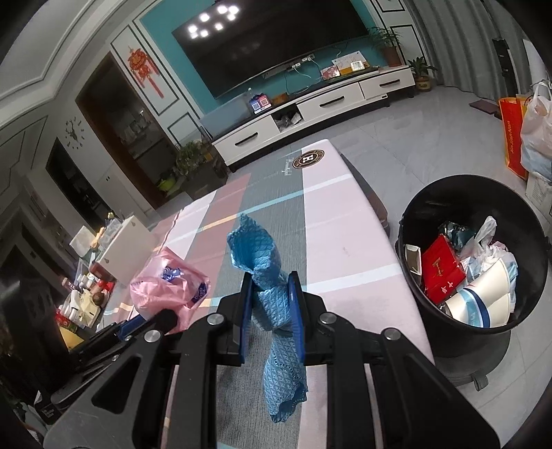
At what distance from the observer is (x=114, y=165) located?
228.3 cm

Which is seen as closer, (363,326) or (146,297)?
(146,297)

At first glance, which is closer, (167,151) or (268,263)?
(268,263)

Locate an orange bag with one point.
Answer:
[514,137]

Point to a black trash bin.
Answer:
(473,255)

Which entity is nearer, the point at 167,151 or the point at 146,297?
the point at 146,297

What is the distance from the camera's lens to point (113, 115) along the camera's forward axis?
7.376ft

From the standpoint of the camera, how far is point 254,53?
1492 mm

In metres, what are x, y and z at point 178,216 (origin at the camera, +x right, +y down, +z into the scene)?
(-0.318, -0.029, 0.661)

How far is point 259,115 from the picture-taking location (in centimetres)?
167.8

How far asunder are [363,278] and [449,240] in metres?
0.165

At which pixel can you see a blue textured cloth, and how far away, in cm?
(265, 269), 10.5 cm

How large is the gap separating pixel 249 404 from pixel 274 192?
0.387 meters

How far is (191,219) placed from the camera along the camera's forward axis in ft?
1.890

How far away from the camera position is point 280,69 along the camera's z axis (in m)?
1.629

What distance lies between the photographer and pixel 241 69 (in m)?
1.600

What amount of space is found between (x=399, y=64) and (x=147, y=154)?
146.69 inches

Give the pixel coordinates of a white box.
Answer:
[127, 249]

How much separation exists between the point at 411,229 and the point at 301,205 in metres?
0.192

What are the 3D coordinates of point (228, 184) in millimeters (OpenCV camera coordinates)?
(-135, -122, 625)

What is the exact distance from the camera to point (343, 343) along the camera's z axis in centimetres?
6.2
